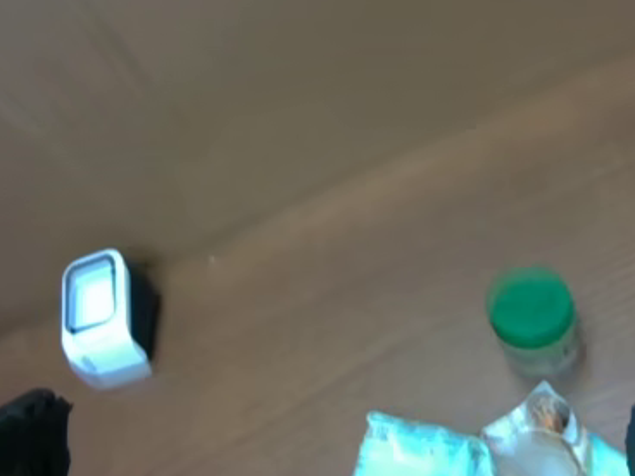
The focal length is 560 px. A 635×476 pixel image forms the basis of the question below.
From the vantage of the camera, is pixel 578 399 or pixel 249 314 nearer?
pixel 578 399

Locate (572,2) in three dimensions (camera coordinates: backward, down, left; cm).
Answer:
(-59.0, -26.2, -28.3)

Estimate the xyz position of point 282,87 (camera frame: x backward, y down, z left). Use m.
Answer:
(-0.619, -0.167, 0.038)

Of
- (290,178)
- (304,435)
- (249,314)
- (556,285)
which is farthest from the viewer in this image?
(290,178)

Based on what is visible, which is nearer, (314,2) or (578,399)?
(578,399)

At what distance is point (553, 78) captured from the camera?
660mm

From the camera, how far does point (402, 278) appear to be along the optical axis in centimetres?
59.9

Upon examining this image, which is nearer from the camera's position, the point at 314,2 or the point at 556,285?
the point at 556,285

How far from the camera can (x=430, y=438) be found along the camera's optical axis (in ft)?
1.481

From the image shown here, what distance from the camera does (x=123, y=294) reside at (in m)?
0.668

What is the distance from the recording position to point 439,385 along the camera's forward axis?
1.676 ft

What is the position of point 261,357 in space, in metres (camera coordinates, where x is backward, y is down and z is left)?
(-0.621, 0.130, 0.059)

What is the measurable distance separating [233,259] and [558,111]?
1.442ft

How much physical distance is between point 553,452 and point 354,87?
423 mm

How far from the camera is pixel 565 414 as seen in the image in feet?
1.335

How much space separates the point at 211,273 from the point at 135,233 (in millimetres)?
113

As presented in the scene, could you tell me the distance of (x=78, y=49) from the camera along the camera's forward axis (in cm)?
55.8

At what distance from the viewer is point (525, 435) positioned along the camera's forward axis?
1.369ft

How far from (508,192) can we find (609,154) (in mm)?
113

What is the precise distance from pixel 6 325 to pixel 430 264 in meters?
0.627

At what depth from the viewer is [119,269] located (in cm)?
68.1

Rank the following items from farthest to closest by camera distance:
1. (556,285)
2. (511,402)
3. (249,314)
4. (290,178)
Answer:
(290,178) > (249,314) > (511,402) > (556,285)

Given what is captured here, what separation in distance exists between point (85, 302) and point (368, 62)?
1.419 feet
